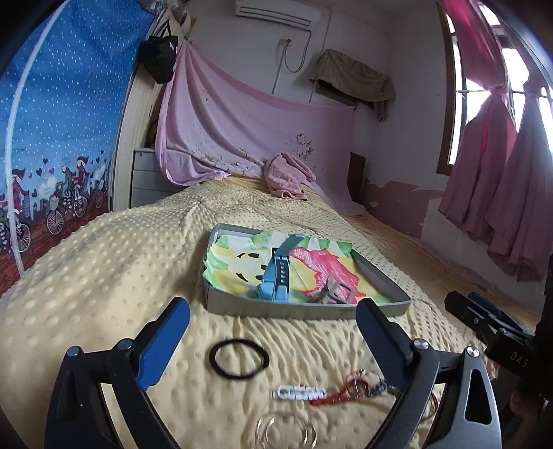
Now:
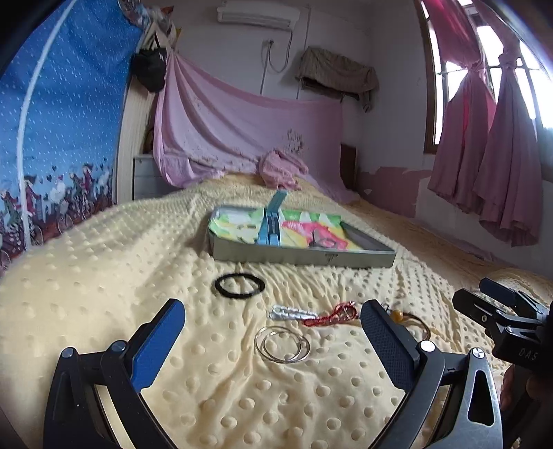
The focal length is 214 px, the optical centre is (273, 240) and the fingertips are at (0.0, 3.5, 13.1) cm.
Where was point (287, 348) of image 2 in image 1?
[291, 436]
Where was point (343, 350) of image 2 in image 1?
[350, 440]
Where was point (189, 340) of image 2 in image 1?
[183, 437]
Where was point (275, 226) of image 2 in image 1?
[285, 273]
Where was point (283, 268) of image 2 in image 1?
[291, 329]
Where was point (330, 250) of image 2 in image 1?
[344, 304]
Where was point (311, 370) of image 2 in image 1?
out of view
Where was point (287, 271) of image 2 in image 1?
[295, 333]
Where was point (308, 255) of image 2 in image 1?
[318, 310]
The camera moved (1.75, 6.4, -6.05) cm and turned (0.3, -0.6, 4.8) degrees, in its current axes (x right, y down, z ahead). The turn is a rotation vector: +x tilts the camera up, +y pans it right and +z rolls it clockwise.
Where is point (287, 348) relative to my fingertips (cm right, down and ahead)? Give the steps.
In image 1: (291, 436)
Lens distortion: too large to triangulate
Estimated depth ≈ 17.6 cm
Right of the camera ≈ 1.3 cm
Down from the camera ≈ 9.8 cm
From the fingertips = (right, down, depth) − fingertips = (1.3, 9.8, 17.6) − (0.0, 3.5, 13.1) = (1.3, 6.3, 4.5) cm
Is that point where the fingertips would close? no
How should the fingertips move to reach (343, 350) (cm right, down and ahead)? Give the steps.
In image 1: (350, 440)
Lens distortion: too large to triangulate
Estimated depth ≈ 17.4 cm
Right of the camera ≈ 6.6 cm
Down from the camera ≈ 10.3 cm
From the fingertips = (right, down, depth) − fingertips = (6.6, 10.3, 17.4) − (0.0, 3.5, 13.1) = (6.6, 6.8, 4.3) cm
Is that point where the fingertips would close? no
